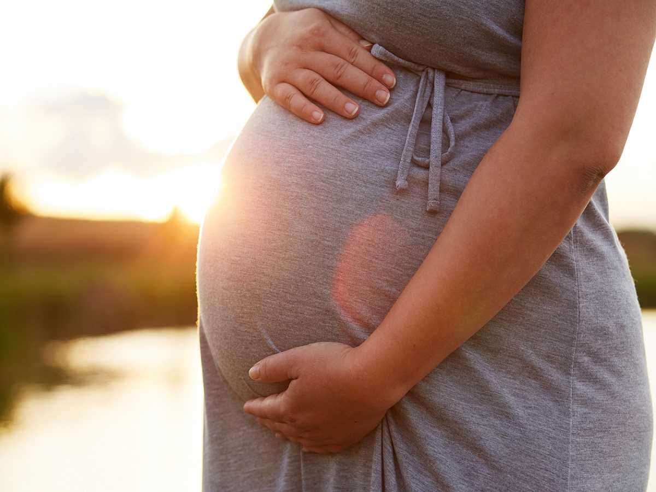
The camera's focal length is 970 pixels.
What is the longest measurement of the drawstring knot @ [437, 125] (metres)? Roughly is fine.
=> 0.12 m
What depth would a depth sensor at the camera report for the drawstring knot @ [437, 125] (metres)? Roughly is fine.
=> 0.78 m
